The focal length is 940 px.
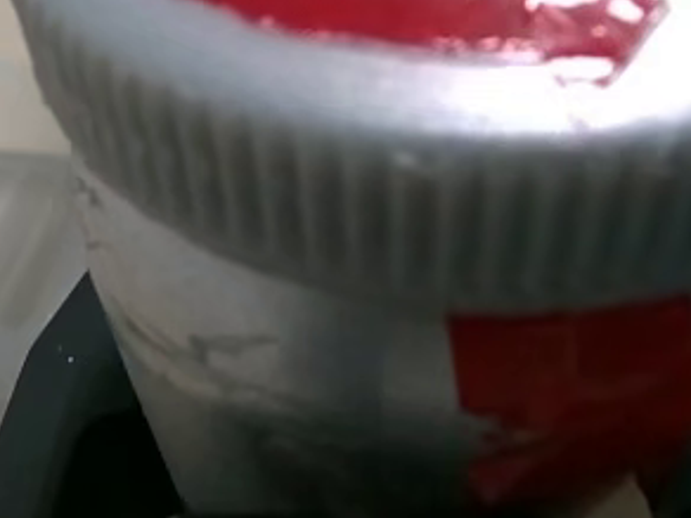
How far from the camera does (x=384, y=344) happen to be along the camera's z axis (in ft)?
0.191

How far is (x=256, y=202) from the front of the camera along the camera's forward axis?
5.3 cm

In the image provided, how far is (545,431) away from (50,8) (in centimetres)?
4.1

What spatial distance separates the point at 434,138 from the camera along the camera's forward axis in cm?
4.7

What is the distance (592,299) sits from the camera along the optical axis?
5.4 cm

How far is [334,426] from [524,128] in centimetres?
2.7

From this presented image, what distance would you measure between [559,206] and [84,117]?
0.028 metres

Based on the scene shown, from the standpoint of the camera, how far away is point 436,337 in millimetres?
57

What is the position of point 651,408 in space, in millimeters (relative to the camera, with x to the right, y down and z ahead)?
(20, 10, 62)

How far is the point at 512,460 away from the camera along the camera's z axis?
0.209ft

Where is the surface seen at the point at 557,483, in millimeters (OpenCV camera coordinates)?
(15, 15, 66)

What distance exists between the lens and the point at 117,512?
3.26 inches

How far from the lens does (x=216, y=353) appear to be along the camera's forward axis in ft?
0.213

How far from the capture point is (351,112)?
0.156ft

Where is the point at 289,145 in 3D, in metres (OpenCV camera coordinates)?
(-0.003, -0.006, 0.049)

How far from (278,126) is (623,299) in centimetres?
2.3

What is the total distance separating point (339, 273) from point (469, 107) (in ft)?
0.043
